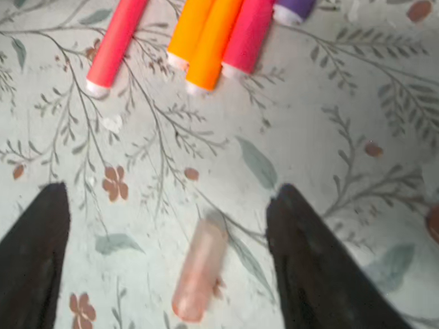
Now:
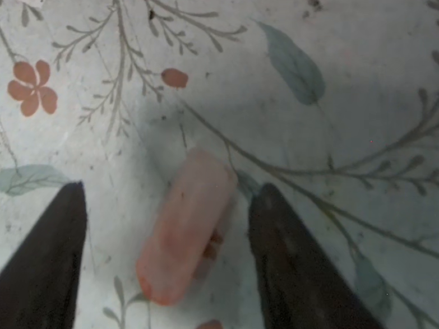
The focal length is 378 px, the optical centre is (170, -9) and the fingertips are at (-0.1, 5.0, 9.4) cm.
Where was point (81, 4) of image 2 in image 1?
[139, 129]
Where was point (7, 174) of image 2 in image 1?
[101, 240]
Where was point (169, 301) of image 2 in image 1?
[190, 318]
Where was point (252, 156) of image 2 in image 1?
[238, 225]
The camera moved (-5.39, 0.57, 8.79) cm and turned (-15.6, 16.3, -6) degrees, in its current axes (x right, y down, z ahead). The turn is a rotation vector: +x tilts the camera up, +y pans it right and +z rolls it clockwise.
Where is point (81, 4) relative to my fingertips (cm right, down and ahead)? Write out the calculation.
In image 1: (139, 129)
Lens distortion: small
Corrected for the turn = (139, 129) rotated by (15.6, -16.3, 6) degrees = (20, 16)
Disparity in x = 20 - 81 = -61 px
Pixels from centre = 20 - 170 = -150 px
Depth = (focal length * move right - pixels from centre * move ahead) / disparity = (378 * (-5.39) - (-150) * 8.79) / (-61) = (-2037.42 - (-1318.5)) / (-61) = -718.92 / (-61) = 11.8 cm
Right of the camera = (x - centre x) * depth / focal length = (81 - 170) * 11.8 / 378 = -2.8 cm
Down from the camera = (y - centre y) * depth / focal length = (4 - (-9)) * 11.8 / 378 = 0.4 cm
Offset = (right, down, depth) - fingertips = (-2.8, 0.4, 11.8) - (-0.1, 5.0, 9.4) = (-2.7, -4.6, 2.4) cm
If I closed now, would that point be between the fingertips? no
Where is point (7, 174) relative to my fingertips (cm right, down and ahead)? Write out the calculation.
In image 1: (101, 240)
Lens distortion: small, but non-square pixels can throw off triangulation
Depth ≈ 12.6 cm
Right of the camera ≈ -5.4 cm
Down from the camera ≈ 5.7 cm
Offset = (right, down, depth) - fingertips = (-5.4, 5.7, 12.6) - (-0.1, 5.0, 9.4) = (-5.3, 0.7, 3.2) cm
If I closed now, would that point be between the fingertips? no
